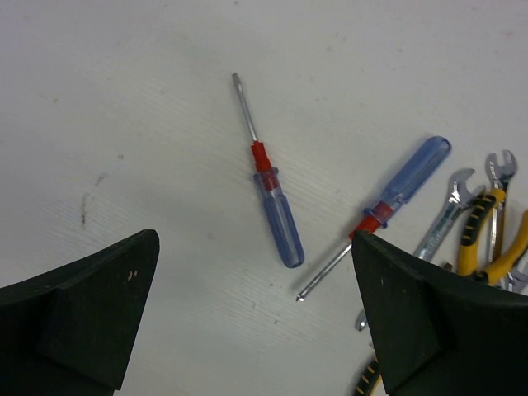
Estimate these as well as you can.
In the direction the fingers point, how far is the screwdriver seen at (277, 210) ahead of the jaws? Use inches. -> 2.8 inches
how much to nudge the hand left or right for the yellow-handled pliers seen at (492, 272)
Use inches. -> 8.2 inches right
How deep is the yellow-handled pliers seen at (492, 272) relative to the fingertips, in the gripper's pointing direction? Use inches. -> 2.0 inches
Which way, and how far, should the hand shift sideways to be centered on the screwdriver seen at (277, 210)? Use inches. -> 0.6 inches right
